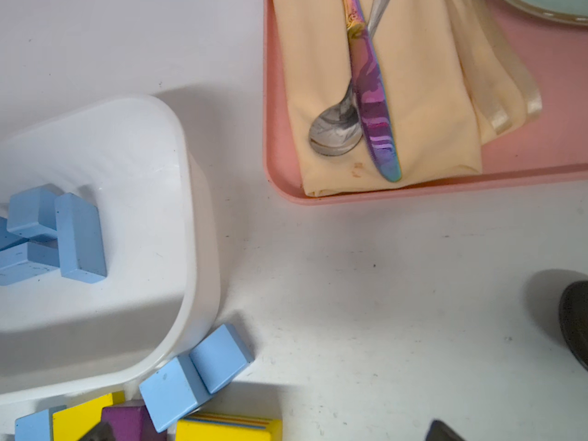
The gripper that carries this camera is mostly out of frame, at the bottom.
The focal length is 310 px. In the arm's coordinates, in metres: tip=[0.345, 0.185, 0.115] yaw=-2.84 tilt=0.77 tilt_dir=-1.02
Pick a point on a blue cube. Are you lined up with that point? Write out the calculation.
Blue cube: at (172, 391)
Going straight down, the gripper lands at: (310, 395)
Offset right in the picture: about -0.079 m
Offset up in the picture: about 0.003 m
Picture right, in the arm's axes = (cos(yaw), sin(yaw)) = (cos(-2.84), sin(-2.84)) = (-0.955, -0.297)
Picture up, in the arm's axes = (-sin(yaw), cos(yaw)) = (0.297, -0.955)
Move = offset right * picture right + offset up * picture up = -0.079 * (-0.955, -0.297) + 0.003 * (0.297, -0.955) = (0.076, 0.021) m
Goal = tip + move = (0.345, 0.185) + (0.076, 0.021) = (0.421, 0.206) m
Distance to move = sqrt(0.076^2 + 0.021^2) = 0.079 m
Lined up (within 0.02 m)? 0.079 >= 0.02, so no
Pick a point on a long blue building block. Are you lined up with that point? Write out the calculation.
Long blue building block: at (28, 260)
Going straight down, the gripper lands at: (310, 395)
Offset right in the picture: about -0.204 m
Offset up in the picture: about 0.084 m
Picture right, in the arm's axes = (cos(yaw), sin(yaw)) = (cos(-2.84), sin(-2.84)) = (-0.955, -0.297)
Picture up, in the arm's axes = (-sin(yaw), cos(yaw)) = (0.297, -0.955)
Move = offset right * picture right + offset up * picture up = -0.204 * (-0.955, -0.297) + 0.084 * (0.297, -0.955) = (0.220, -0.020) m
Goal = tip + move = (0.345, 0.185) + (0.220, -0.020) = (0.565, 0.165) m
Distance to move = sqrt(0.220^2 + (-0.020)^2) = 0.221 m
Lined up (within 0.02 m)? 0.221 >= 0.02, so no
